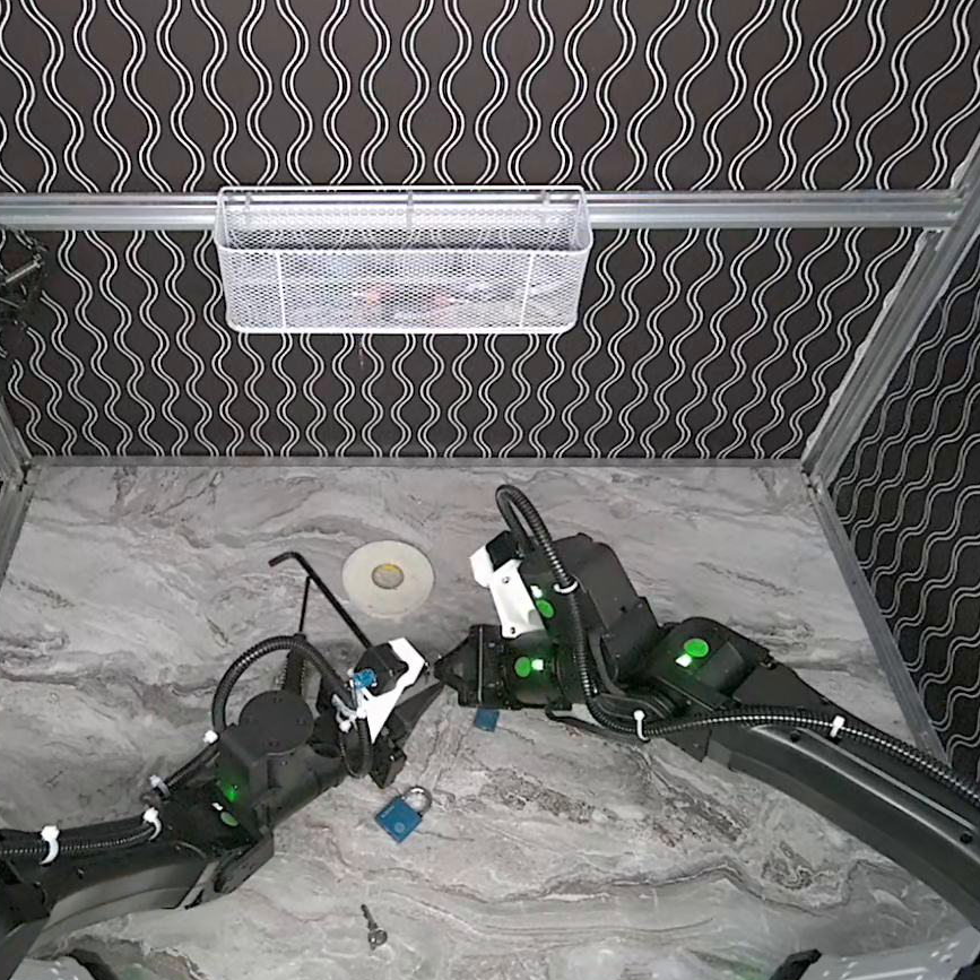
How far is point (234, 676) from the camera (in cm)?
59.0
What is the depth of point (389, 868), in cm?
86.3
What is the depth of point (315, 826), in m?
0.895
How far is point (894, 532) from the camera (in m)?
1.082
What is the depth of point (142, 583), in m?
1.103
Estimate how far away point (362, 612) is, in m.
1.059
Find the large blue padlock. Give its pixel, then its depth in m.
(404, 814), 0.889 m
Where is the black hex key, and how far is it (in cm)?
(292, 555), 111.7 cm
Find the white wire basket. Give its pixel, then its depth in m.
(444, 263), 0.617 m
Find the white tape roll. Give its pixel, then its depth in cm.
(389, 580), 108.8 cm
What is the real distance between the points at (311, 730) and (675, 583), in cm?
64.8
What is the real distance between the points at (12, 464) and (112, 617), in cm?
33.9
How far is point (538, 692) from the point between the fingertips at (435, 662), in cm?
13.9
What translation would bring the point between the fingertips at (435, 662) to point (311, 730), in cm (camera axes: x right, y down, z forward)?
-10.3, 3.3, -13.4
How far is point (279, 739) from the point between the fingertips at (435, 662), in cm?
19.3
